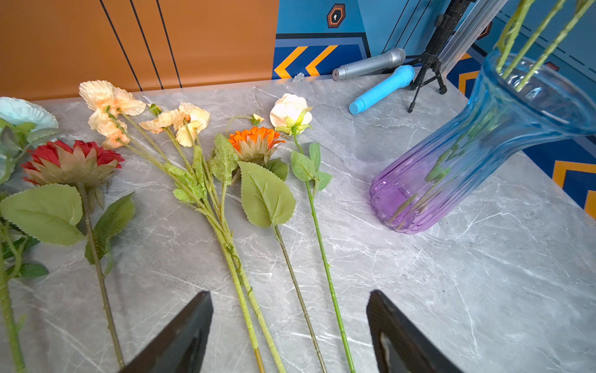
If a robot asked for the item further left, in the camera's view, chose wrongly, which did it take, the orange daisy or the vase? the vase
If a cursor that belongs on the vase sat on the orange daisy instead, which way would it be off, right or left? left
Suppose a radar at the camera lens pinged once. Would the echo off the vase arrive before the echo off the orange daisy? yes
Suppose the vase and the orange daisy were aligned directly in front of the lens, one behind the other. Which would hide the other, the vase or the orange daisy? the vase
